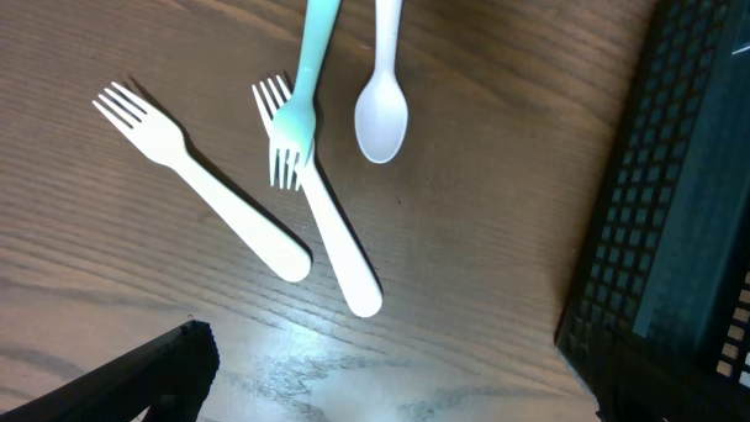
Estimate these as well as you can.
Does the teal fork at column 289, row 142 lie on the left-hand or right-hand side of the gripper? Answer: Left
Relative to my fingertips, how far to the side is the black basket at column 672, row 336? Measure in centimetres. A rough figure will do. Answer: 19cm to the right
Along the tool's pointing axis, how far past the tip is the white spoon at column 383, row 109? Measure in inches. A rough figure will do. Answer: 7in
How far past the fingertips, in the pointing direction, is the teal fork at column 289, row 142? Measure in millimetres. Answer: 161mm
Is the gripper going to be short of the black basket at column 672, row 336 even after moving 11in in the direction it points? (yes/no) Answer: No
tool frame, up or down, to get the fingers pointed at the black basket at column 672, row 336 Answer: Down
